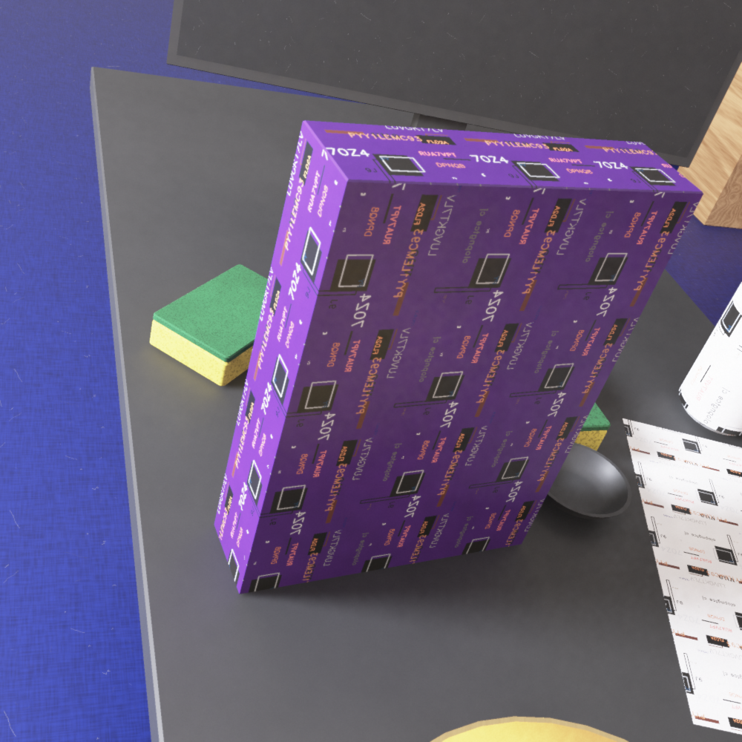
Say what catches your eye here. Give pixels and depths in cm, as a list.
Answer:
- bowl [590, 485]: 72.5 cm
- box [434, 340]: 48.7 cm

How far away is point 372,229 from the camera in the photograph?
1.385 ft

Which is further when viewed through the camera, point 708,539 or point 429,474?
point 708,539

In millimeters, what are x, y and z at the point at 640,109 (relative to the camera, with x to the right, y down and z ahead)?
(299, -290, 1034)

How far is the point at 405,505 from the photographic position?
0.574 metres

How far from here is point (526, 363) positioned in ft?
1.737

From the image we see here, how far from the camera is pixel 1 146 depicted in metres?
2.115

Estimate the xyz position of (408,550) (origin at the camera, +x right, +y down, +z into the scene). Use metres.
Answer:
(0.024, 0.117, 0.609)

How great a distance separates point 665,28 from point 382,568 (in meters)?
0.683

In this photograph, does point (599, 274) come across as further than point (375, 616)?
No

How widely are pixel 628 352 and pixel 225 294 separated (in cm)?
39.7

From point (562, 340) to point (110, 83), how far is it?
76.1 centimetres

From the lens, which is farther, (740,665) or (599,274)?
(740,665)

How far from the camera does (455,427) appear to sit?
21.32 inches

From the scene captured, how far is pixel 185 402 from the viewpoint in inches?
27.14

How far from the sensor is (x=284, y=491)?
519 mm

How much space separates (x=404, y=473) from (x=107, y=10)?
9.146 ft

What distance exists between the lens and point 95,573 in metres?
1.284
